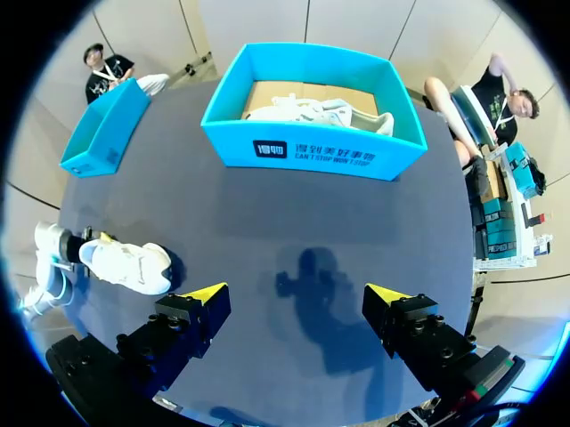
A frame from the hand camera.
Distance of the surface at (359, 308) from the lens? ~32.1 centimetres
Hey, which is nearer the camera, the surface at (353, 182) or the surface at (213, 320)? The surface at (213, 320)
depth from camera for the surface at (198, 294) ~8.3 centimetres
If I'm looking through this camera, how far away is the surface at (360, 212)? ~36.2 centimetres
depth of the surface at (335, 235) ~35.0 centimetres
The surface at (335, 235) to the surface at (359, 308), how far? ~15.3 centimetres
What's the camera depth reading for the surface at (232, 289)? ~31.8 centimetres
